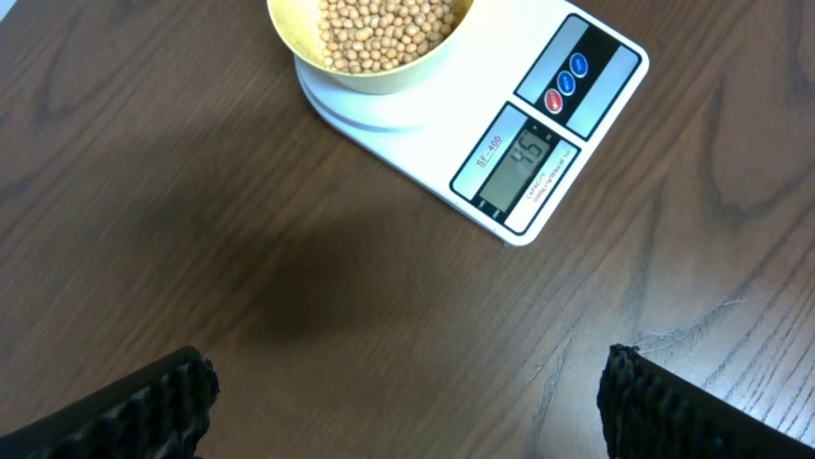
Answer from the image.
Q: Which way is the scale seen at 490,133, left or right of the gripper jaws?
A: right
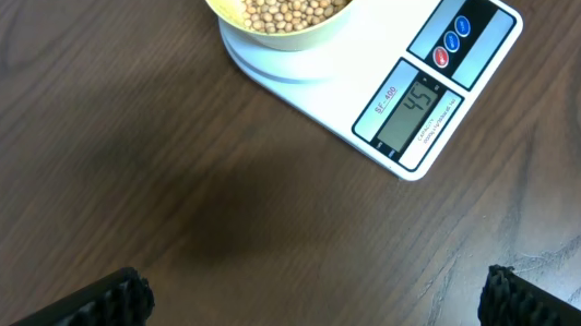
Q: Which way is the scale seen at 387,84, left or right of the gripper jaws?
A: right
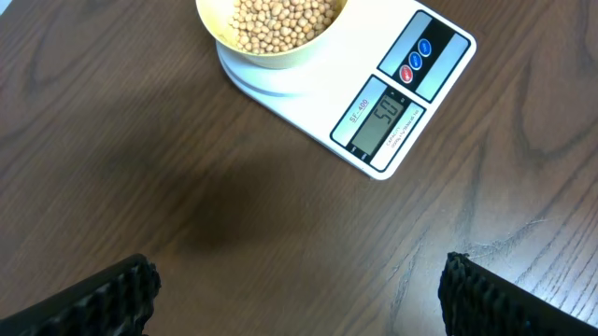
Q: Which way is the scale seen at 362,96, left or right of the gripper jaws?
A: right
